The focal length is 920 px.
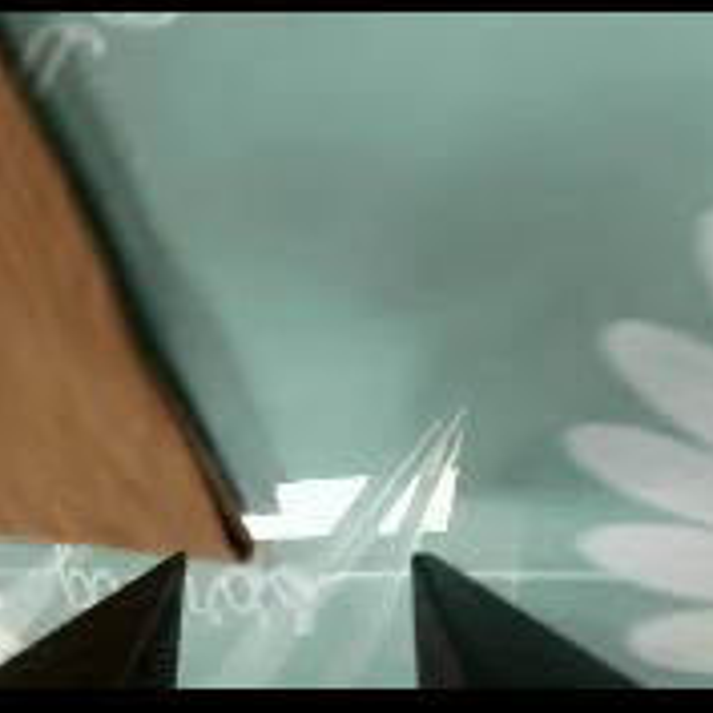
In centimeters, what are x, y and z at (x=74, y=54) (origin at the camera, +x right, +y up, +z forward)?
(-5.1, 5.5, 16.7)

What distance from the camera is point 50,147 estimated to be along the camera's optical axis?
0.181 m

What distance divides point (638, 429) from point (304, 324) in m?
0.063

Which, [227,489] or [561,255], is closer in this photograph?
[561,255]

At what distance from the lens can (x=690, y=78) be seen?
0.124 meters

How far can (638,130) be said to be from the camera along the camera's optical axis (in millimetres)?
131

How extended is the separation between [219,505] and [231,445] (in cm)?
1.9

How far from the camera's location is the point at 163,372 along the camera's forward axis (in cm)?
20.1

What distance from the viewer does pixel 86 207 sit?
0.185 metres

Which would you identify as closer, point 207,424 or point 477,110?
point 477,110

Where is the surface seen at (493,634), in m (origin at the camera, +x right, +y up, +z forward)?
(0.022, -0.046, 0.152)

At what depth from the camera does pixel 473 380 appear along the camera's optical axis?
164 millimetres

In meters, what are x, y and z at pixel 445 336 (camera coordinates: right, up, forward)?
(0.015, 0.003, 0.162)

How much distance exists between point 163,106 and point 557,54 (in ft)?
0.231

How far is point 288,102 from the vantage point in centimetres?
15.3

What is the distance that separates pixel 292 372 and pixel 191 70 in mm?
60

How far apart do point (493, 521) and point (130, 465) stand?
9.0 cm

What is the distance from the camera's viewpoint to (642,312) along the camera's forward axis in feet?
0.471

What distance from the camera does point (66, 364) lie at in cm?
21.1

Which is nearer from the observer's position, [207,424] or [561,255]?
[561,255]

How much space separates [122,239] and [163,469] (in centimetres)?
5.7
